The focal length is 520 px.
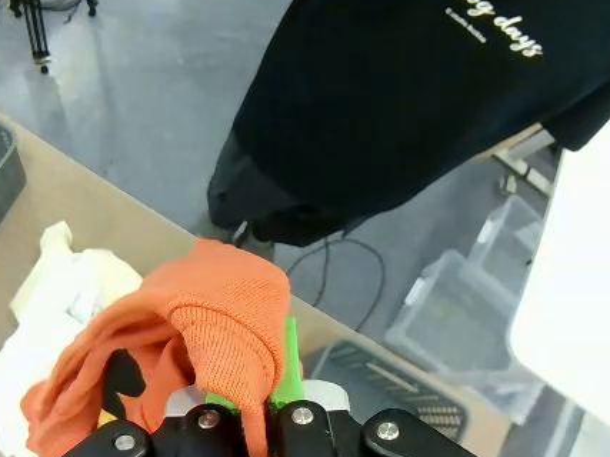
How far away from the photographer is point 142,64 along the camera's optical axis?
67.44 inches

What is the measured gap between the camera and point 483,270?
169.1 cm

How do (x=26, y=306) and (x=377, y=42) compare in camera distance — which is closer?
(x=377, y=42)

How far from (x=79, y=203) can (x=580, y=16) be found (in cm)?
65.3

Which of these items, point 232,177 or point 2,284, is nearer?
point 2,284

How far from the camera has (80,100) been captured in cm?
160.7

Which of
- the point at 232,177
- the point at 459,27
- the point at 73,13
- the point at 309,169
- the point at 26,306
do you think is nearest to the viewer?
the point at 459,27

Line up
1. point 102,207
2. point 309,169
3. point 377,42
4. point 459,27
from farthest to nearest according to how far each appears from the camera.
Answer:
point 309,169, point 102,207, point 377,42, point 459,27

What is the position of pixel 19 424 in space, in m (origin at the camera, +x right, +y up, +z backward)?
(-0.335, -0.235, -0.520)

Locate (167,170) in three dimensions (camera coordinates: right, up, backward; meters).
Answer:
(-0.442, 0.187, -1.634)

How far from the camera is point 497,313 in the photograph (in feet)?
5.842

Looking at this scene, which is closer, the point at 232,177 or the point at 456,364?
the point at 232,177

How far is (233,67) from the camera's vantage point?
5.953 ft

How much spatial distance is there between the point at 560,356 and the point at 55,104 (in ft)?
5.341

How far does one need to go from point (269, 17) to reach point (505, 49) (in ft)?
5.399

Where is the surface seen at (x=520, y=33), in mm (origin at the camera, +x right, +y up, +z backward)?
(204, 181, -435)

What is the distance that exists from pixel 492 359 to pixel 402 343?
0.418 meters

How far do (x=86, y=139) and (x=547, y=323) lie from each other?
1.434 m

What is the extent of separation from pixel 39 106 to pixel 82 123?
170 millimetres

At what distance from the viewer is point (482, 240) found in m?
1.816

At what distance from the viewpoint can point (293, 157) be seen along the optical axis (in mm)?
758

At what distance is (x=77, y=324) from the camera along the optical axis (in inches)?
21.92

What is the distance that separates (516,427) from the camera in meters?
1.752
